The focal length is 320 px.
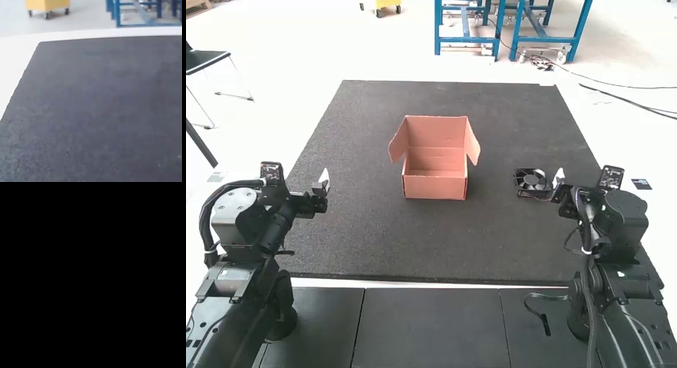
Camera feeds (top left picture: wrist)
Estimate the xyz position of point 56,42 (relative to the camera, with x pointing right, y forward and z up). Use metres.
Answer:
(-0.105, 0.961, 0.146)

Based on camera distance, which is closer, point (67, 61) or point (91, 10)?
point (67, 61)

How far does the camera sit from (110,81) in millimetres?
675

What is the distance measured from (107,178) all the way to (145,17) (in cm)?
318.7

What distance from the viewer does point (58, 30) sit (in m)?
3.648

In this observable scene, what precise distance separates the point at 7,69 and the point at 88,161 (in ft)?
1.417

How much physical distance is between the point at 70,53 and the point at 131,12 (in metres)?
3.382

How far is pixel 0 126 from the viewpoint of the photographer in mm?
535

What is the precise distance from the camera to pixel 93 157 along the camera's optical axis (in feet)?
1.452

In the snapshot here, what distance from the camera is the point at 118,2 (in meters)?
3.069

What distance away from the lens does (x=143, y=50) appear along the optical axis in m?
0.846

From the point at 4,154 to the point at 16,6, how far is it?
17.269 feet

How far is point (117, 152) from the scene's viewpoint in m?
0.450

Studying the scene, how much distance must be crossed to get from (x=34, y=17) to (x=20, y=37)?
351.1 cm

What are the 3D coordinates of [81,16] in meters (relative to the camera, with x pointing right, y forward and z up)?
(-0.138, 4.198, 0.996)

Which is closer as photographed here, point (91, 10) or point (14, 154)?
point (14, 154)

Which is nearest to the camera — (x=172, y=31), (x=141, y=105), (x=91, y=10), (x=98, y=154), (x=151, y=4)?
(x=98, y=154)

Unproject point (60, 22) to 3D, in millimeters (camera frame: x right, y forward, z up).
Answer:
(-396, 3986, 872)

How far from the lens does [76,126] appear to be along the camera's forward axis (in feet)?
1.709

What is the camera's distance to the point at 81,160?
439 millimetres

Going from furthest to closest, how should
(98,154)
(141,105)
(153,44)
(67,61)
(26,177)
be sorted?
1. (153,44)
2. (67,61)
3. (141,105)
4. (98,154)
5. (26,177)

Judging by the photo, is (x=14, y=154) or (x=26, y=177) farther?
(x=14, y=154)

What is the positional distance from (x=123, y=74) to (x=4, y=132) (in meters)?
0.306
